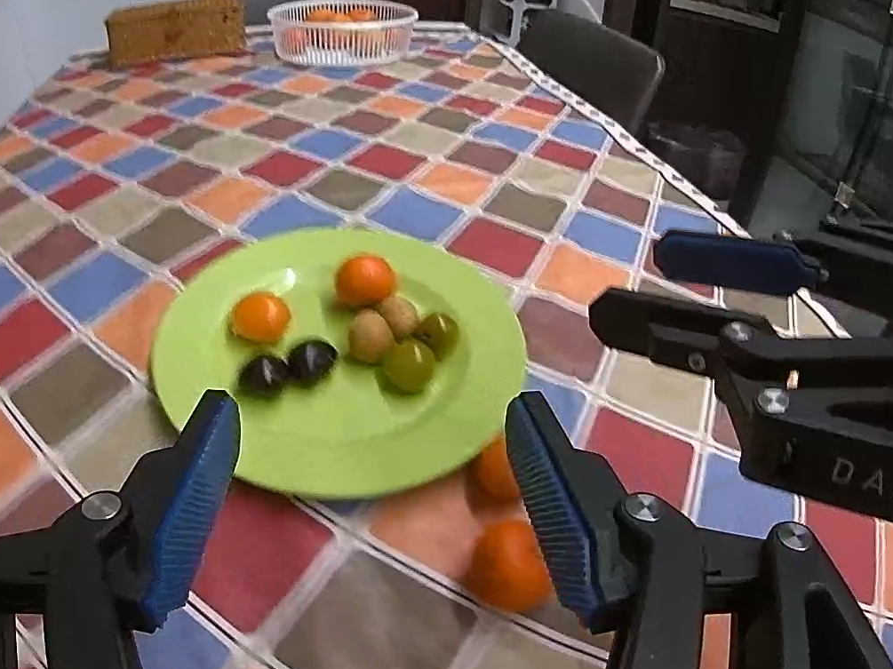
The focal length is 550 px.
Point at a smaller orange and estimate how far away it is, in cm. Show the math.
Position in the image: (366, 281)
Edges: (335, 280), (396, 280)
Size in the image = 396 - 335 = 61 px
Physical size: about 3.8 cm
Distance from the camera = focal length * physical size / size in the image = 550 * 3.8 / 61 = 34.3 cm
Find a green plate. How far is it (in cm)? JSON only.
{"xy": [346, 437], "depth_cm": 27.5}
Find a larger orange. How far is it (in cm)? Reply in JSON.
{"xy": [509, 574], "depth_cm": 18.9}
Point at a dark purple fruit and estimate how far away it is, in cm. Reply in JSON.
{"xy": [312, 362], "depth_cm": 29.5}
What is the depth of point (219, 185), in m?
0.503
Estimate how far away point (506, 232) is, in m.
0.449
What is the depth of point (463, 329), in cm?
33.7
